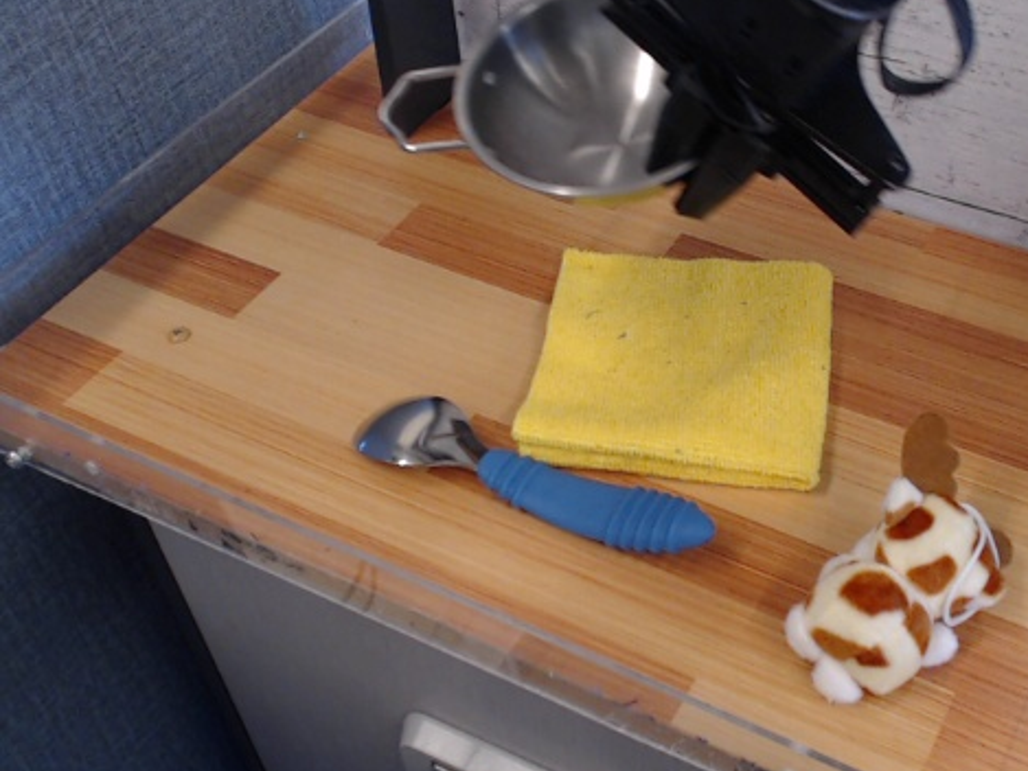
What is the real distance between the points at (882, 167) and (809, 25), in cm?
4.9
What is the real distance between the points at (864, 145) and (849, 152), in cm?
0.6
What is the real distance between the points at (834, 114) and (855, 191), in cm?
2.5
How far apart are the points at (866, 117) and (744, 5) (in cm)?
5.1
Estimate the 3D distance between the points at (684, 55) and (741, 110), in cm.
2.3
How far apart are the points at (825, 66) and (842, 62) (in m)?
0.023
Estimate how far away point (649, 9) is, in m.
0.397
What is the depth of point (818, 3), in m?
0.336
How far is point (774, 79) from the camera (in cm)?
37.2
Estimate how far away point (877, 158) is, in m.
0.381
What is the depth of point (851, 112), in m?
0.385
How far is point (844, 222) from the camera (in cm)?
40.1
